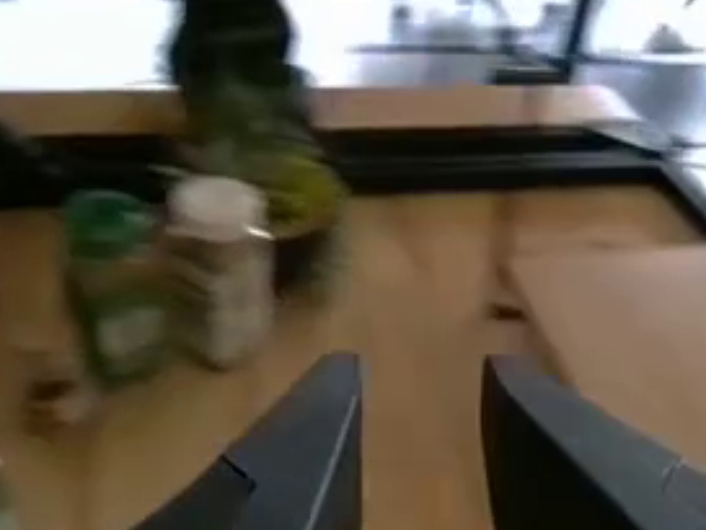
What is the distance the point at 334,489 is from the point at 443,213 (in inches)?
23.27

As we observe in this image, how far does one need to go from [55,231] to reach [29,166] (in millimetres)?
53

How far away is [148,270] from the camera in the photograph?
0.447 metres

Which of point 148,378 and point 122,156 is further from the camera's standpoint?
point 122,156

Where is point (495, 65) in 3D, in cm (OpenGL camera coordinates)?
(45.9, 64.2, -268.5)

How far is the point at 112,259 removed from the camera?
42.9cm

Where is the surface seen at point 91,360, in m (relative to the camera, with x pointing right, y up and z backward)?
(-0.144, -0.053, -0.463)

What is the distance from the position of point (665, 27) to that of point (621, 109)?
8.975 ft

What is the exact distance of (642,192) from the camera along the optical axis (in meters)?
0.706

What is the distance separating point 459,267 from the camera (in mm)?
600

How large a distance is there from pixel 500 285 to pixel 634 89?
8.129 feet

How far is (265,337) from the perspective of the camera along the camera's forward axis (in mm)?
519

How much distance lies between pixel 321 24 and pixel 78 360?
100.76 inches

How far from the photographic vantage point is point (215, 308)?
46.4 cm

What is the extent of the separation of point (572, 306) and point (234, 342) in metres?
0.203

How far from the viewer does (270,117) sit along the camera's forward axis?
56.4cm

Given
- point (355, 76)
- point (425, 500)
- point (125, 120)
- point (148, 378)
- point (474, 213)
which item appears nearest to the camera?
point (425, 500)

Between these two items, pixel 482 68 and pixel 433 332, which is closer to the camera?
pixel 433 332

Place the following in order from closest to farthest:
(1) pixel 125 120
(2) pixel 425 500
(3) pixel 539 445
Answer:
(3) pixel 539 445 < (2) pixel 425 500 < (1) pixel 125 120

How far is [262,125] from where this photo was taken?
0.552 metres

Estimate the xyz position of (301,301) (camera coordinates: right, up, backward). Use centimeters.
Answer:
(-3.4, -2.4, -55.4)

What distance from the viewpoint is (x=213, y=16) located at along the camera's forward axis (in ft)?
1.783

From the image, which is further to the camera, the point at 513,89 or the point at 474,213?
the point at 513,89
